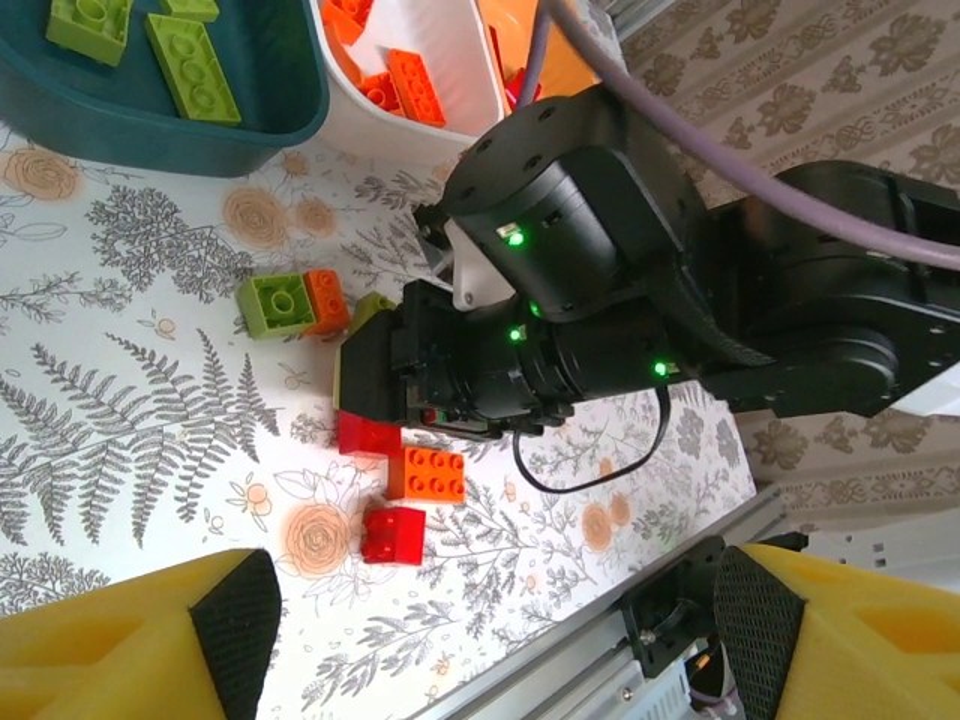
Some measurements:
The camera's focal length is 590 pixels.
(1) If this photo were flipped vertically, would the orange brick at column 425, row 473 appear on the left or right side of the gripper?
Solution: Left.
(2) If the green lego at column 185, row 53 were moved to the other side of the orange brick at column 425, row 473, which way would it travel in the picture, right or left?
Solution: Right.
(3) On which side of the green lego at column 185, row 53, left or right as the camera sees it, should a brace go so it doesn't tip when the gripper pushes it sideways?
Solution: Left.
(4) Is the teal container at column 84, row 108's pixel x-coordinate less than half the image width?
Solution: Yes.
